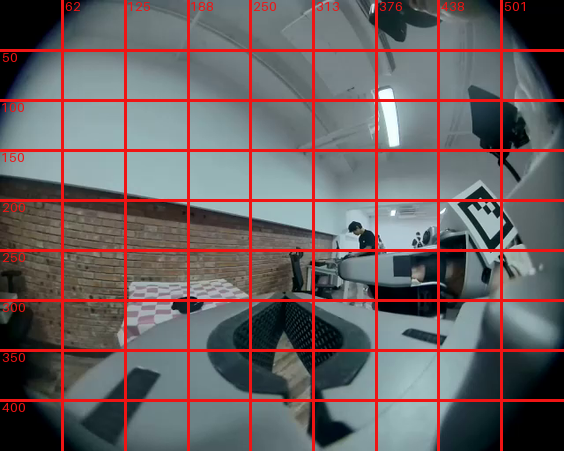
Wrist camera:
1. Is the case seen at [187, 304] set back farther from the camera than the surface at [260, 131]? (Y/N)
N.
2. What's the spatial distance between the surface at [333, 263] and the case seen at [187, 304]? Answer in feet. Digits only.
7.0
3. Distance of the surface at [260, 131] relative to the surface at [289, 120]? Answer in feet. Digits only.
2.5
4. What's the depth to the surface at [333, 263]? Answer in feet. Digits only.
7.2
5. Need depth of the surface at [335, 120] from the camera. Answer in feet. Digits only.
5.7
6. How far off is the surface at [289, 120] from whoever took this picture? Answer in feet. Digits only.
6.1
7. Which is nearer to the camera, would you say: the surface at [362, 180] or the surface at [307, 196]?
surface at [307, 196]
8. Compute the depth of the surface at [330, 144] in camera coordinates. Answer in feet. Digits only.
6.5
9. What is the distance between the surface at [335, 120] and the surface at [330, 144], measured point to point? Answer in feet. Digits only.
1.3
